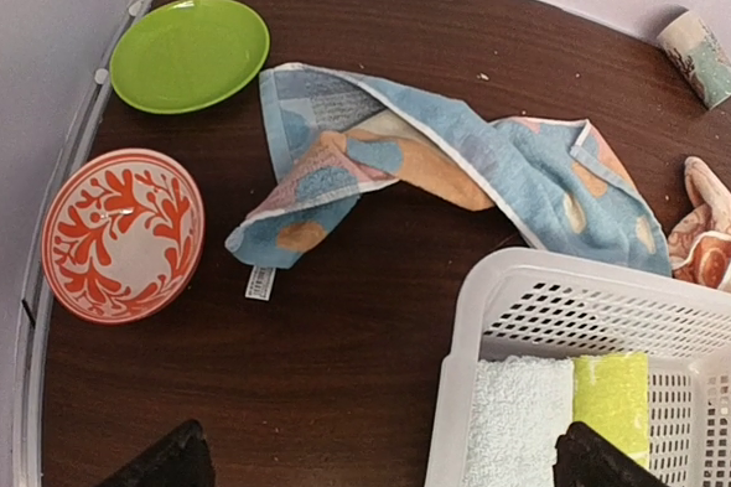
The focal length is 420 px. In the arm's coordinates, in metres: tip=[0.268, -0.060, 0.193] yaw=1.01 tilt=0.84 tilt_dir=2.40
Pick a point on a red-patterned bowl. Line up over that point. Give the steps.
Red-patterned bowl: pixel (123, 238)
Going straight down, the gripper lands at: (329, 420)
Offset right in the picture ≈ -0.156 m
Offset up in the picture ≈ 0.112 m
Picture right, in the arm's axes = (cos(yaw), sin(yaw)) = (cos(1.01), sin(1.01)) = (0.532, 0.847)
Picture up, in the arm's axes = (-sin(yaw), cos(yaw)) = (-0.847, 0.532)
Move = offset right · picture right + offset up · picture up = -0.156 · (0.532, 0.847) + 0.112 · (-0.847, 0.532) = (-0.178, -0.073) m
Goal = tip + move = (0.268, -0.060) + (-0.178, -0.073) = (0.090, -0.133) m
Distance to move = √((-0.178)² + (-0.073)²) = 0.192 m
Lined up to begin with (within 0.02 m)? 0.192 ≥ 0.02, so no
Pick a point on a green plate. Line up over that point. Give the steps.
Green plate: pixel (193, 50)
Going straight down, the gripper lands at: (329, 420)
Offset right in the picture ≈ -0.146 m
Offset up in the picture ≈ 0.299 m
Picture right, in the arm's axes = (cos(yaw), sin(yaw)) = (cos(1.01), sin(1.01)) = (0.532, 0.847)
Picture up, in the arm's axes = (-sin(yaw), cos(yaw)) = (-0.847, 0.532)
Move = offset right · picture right + offset up · picture up = -0.146 · (0.532, 0.847) + 0.299 · (-0.847, 0.532) = (-0.331, 0.035) m
Goal = tip + move = (0.268, -0.060) + (-0.331, 0.035) = (-0.063, -0.025) m
Distance to move = √((-0.331)² + 0.035²) = 0.333 m
Lined up to begin with (within 0.02 m)? 0.333 ≥ 0.02, so no
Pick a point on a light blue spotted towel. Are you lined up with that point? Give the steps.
Light blue spotted towel: pixel (348, 133)
Going straight down, the gripper lands at: (329, 420)
Offset right in the picture ≈ 0.004 m
Offset up in the picture ≈ 0.212 m
Picture right, in the arm's axes = (cos(yaw), sin(yaw)) = (cos(1.01), sin(1.01)) = (0.532, 0.847)
Picture up, in the arm's axes = (-sin(yaw), cos(yaw)) = (-0.847, 0.532)
Move = offset right · picture right + offset up · picture up = 0.004 · (0.532, 0.847) + 0.212 · (-0.847, 0.532) = (-0.177, 0.116) m
Goal = tip + move = (0.268, -0.060) + (-0.177, 0.116) = (0.091, 0.056) m
Distance to move = √((-0.177)² + 0.116²) = 0.212 m
Lined up (within 0.02 m)? 0.212 ≥ 0.02, so no
